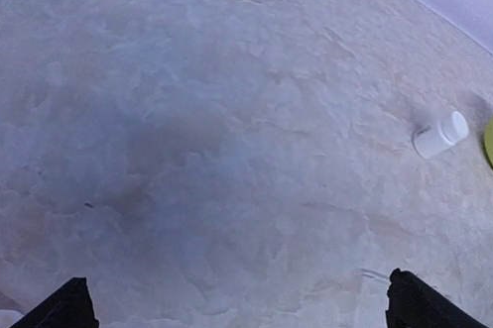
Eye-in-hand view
<question>Along the gripper's pointing direction, would the small white cap located at (454, 125) lie beyond a 10 inches advance?</question>
<answer>No.</answer>
<question>Estimate the straight-line distance from the gripper tips to the white bottle located at (434, 139). Spell it out.</question>
<answer>Twelve inches.</answer>
<question>Looking down from my wrist, is the small white cap located at (454, 125) off to my left?</question>
<answer>No.</answer>
